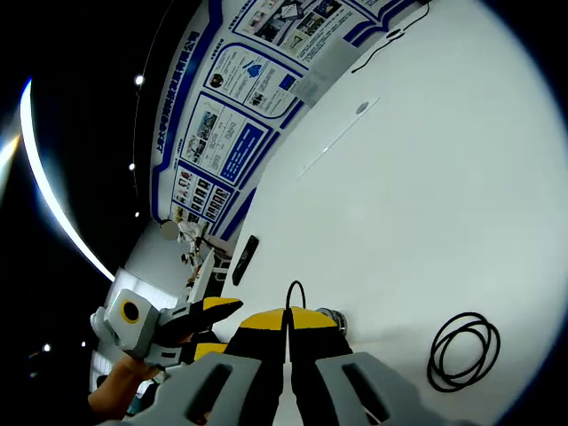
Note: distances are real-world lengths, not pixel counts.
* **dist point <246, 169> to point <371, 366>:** 265 cm.
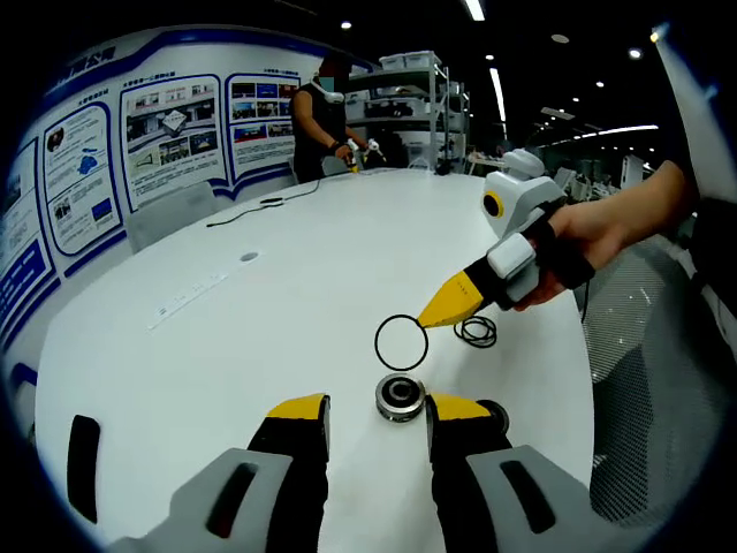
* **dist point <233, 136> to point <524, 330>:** 241 cm.
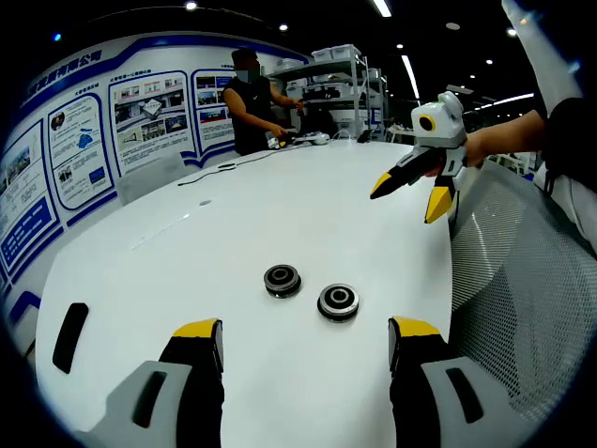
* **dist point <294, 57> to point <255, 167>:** 316 cm.
